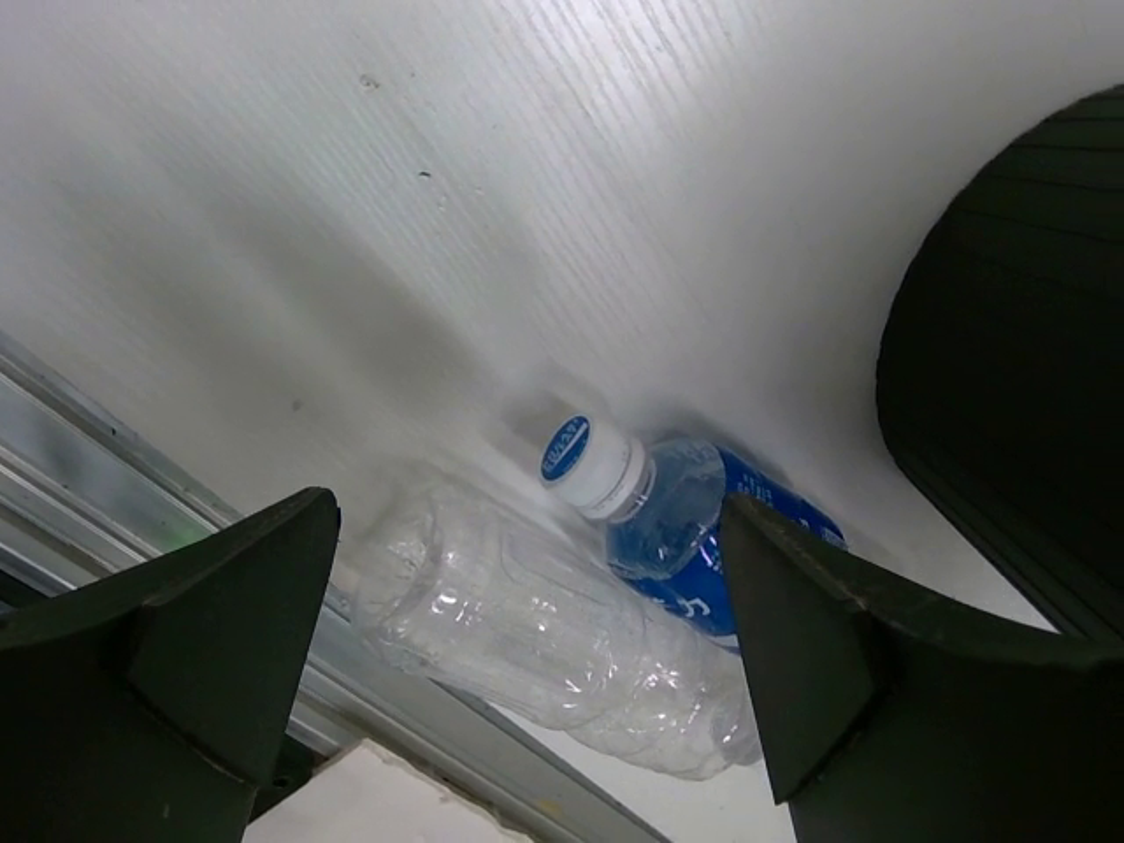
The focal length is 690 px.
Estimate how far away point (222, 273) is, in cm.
21.0
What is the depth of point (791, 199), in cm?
23.2
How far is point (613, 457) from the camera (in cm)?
22.0
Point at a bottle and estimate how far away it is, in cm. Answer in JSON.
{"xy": [657, 496], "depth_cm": 24.5}
